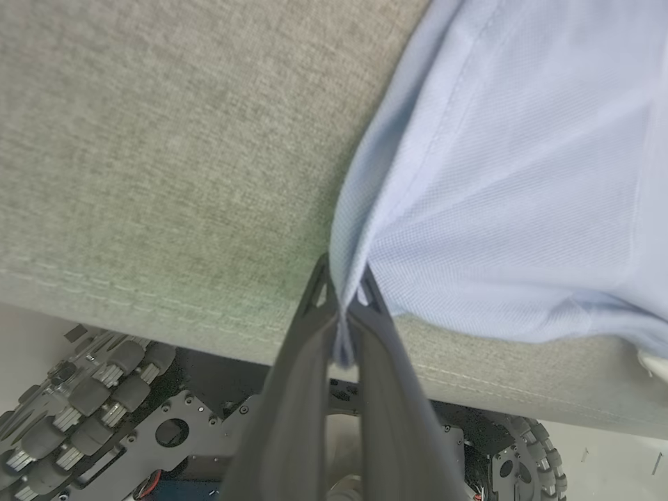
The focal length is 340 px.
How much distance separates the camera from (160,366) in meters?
0.28

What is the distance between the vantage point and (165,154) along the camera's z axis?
8.3 cm

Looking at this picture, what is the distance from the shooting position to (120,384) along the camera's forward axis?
0.864 feet

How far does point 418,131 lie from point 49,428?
1.026 feet

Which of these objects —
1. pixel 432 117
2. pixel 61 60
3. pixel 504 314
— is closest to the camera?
pixel 61 60

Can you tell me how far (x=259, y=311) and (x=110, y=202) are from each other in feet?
0.17

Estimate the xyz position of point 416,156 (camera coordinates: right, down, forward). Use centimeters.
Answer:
(2.4, -2.8, 10.0)

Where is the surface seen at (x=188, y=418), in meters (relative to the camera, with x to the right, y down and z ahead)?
(-0.123, 0.142, 0.287)

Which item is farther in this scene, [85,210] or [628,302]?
[628,302]

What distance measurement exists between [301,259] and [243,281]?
0.74 inches

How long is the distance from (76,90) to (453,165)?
0.10 metres

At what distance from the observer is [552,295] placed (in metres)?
0.15

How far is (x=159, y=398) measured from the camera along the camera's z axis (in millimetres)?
280

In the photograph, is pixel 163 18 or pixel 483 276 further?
pixel 483 276

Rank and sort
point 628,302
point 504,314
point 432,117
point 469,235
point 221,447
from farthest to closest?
point 221,447 > point 628,302 > point 504,314 > point 469,235 > point 432,117

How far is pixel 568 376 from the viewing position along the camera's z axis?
0.620 feet

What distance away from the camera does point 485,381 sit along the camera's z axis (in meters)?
0.17

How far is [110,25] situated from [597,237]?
17.8 cm

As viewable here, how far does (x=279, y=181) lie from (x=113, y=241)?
0.05 metres

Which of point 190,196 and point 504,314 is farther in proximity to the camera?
point 504,314

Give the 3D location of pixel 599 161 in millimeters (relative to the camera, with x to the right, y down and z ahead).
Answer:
(103, -35, 129)

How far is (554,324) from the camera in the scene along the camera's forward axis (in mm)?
151

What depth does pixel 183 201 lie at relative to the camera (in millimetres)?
89
